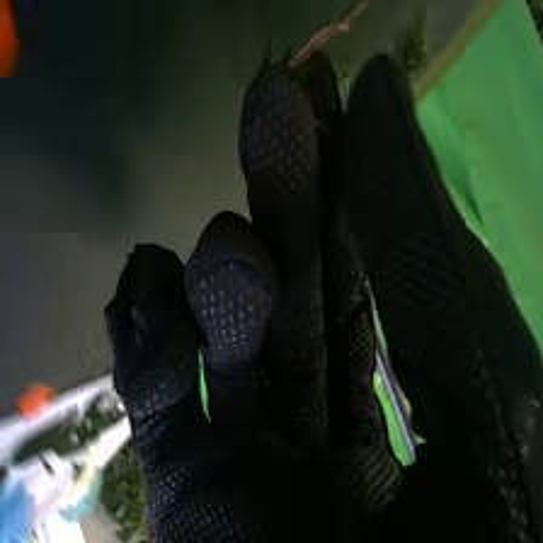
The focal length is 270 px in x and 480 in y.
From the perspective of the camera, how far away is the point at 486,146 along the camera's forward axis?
1.152 meters

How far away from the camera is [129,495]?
283.3 cm

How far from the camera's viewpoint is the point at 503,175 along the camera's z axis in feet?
3.743

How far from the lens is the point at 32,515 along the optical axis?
0.213 m

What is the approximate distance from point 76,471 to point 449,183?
1396 mm

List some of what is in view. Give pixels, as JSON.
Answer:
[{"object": "thin brown stem", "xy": [333, 30]}]

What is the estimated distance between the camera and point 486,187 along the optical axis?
1.168 m

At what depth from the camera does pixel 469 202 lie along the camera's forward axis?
3.915 feet

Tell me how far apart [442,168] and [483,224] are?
0.217m

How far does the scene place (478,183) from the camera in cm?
117.4

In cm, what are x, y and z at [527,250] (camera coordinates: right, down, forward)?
(105.9, -4.4, 113.7)

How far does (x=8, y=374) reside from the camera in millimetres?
128

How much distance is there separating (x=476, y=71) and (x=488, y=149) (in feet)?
0.623

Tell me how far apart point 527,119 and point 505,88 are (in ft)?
0.352

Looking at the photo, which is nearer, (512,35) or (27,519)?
(27,519)

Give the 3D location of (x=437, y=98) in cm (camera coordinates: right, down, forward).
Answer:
(71.5, -42.2, 118.9)
